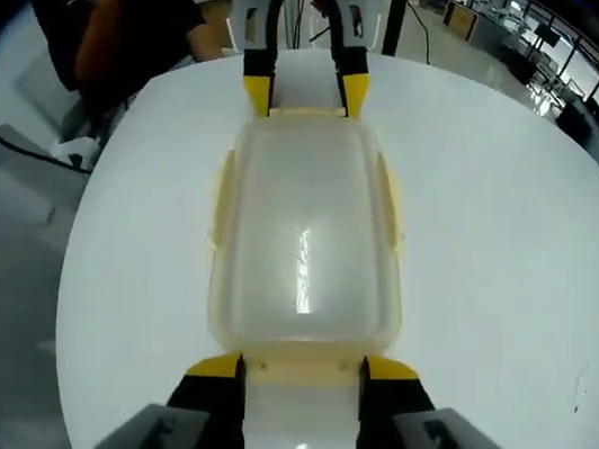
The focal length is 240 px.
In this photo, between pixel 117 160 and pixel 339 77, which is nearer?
pixel 339 77

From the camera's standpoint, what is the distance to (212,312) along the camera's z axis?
4.93 inches

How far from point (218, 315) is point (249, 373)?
36 mm

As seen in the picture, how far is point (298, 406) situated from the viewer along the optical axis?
0.106 m

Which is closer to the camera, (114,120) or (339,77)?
(339,77)

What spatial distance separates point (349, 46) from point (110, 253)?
0.800 ft

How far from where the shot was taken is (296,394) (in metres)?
0.107

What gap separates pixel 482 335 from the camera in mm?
116

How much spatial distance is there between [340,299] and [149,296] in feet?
0.419

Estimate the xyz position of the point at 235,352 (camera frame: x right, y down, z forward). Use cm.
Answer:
(-3.1, 6.1, 9.8)

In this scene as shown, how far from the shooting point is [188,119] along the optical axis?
8.21 inches

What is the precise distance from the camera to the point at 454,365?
0.110m

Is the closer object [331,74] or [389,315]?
[389,315]

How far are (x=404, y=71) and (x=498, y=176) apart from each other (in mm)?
182

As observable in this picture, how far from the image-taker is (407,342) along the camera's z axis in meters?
0.120

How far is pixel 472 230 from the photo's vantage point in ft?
0.490

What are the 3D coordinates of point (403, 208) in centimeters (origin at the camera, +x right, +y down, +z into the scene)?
(7.4, -1.2, 15.7)
